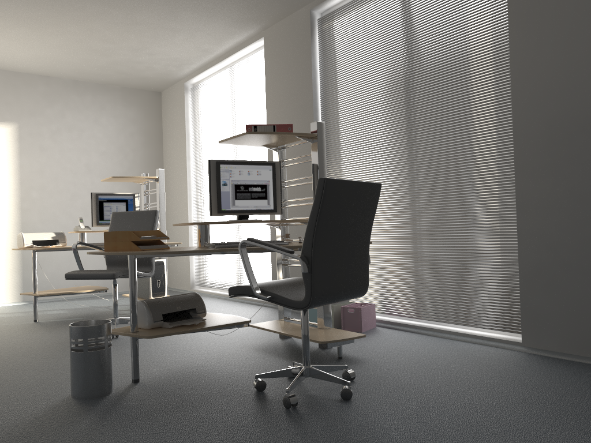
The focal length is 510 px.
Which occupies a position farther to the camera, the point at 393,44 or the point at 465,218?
the point at 393,44

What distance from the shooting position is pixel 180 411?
236cm

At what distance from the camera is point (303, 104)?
16.5 feet

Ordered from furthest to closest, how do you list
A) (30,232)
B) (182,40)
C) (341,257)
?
(30,232), (182,40), (341,257)

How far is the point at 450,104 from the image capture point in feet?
12.3

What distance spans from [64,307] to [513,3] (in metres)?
5.52

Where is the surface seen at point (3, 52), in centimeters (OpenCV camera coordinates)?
(-338, -195, 592)

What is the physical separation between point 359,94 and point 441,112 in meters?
0.92

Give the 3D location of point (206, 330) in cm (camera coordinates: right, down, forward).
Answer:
(-52, 64, 301)

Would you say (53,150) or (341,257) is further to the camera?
(53,150)

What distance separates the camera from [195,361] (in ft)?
10.7

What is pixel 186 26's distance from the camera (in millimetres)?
5361

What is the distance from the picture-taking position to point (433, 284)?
12.8 feet

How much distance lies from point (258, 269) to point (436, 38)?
3.13 m

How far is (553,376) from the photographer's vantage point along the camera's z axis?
8.82ft

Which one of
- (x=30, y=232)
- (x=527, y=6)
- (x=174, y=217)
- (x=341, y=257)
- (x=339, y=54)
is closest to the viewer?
(x=341, y=257)

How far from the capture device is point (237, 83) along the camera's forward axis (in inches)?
242

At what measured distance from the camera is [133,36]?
5560mm

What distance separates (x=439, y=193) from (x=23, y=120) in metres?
5.49

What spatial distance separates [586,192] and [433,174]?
1.14 meters

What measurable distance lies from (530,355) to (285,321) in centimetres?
167

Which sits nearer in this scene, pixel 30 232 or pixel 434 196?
pixel 434 196

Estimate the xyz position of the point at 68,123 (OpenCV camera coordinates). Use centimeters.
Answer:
(-308, -133, 696)
